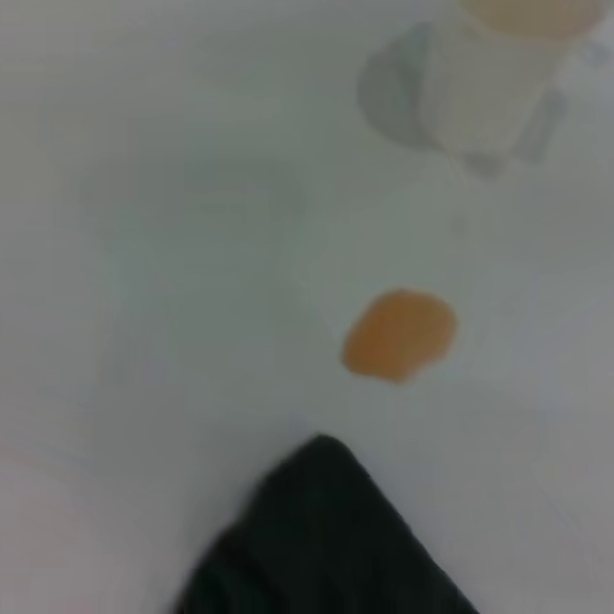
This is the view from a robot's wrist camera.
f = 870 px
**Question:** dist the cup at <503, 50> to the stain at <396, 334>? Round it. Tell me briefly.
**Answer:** distance from the cup at <503, 50> to the stain at <396, 334> is roughly 0.13 metres

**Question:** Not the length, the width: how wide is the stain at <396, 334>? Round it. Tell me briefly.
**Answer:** The width across the stain at <396, 334> works out to 0.04 metres.

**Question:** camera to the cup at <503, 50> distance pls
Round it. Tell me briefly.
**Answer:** Relative to the camera, the cup at <503, 50> sits at a depth of 0.36 metres.

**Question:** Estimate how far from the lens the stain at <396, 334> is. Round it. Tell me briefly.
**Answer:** The estimated depth of the stain at <396, 334> from the camera is 0.37 metres.

